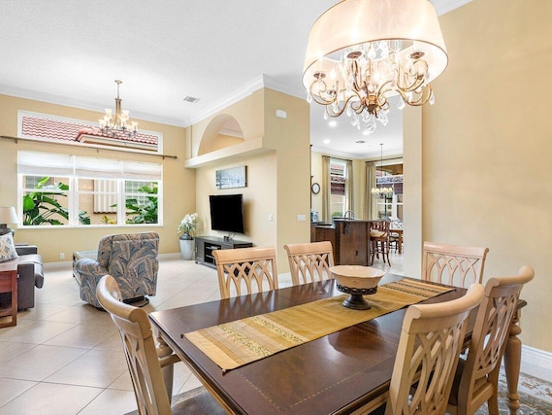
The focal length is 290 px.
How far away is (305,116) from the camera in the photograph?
5.53 m

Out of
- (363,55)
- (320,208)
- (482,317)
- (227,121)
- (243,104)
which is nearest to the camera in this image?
(482,317)

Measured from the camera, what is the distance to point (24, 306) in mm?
3422

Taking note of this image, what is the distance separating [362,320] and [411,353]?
61 cm

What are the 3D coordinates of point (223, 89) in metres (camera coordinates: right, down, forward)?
(-0.98, -2.18, 5.41)

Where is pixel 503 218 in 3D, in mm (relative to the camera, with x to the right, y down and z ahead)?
(1956, 92, 2579)

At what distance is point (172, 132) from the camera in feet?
23.7

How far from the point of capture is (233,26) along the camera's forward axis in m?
3.48

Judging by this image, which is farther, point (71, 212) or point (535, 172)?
point (71, 212)

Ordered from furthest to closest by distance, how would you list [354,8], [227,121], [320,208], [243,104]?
1. [320,208]
2. [227,121]
3. [243,104]
4. [354,8]

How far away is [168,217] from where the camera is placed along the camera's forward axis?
7.14 m

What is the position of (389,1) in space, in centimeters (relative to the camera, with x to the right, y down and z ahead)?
(62, -113, 162)

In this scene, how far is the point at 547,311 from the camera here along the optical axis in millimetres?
2351

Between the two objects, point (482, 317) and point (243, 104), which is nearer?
point (482, 317)

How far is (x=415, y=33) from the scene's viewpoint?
1622 millimetres

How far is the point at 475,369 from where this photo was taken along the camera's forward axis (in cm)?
125

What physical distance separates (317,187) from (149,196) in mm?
5285

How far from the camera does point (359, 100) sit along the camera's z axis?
2.41m

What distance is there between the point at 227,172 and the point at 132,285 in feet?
10.7

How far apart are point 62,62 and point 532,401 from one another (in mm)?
6357

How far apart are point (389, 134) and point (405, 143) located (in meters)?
5.26

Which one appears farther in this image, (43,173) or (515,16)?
(43,173)

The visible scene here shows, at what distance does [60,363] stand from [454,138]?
13.2ft
